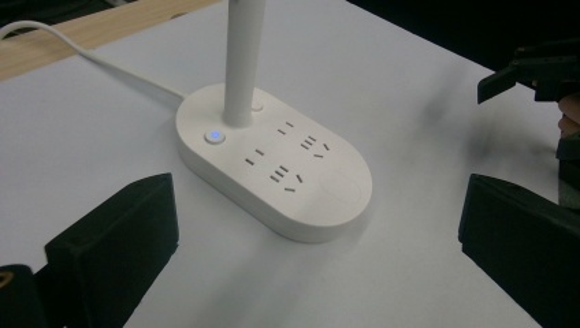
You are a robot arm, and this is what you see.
> Less than 28 cm from the camera: is that where the stem is?
Yep.
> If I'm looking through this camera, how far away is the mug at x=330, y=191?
Not in the image.
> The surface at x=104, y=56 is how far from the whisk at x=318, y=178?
Not in the image.
> Can you measure the surface at x=171, y=294 to the surface at x=0, y=151?
18 cm.
> How far from the camera would you say the small button at x=214, y=135 is?
24 cm.
> From the camera's point of view, is the surface at x=199, y=235 or the surface at x=546, y=187 farther away?
The surface at x=546, y=187.
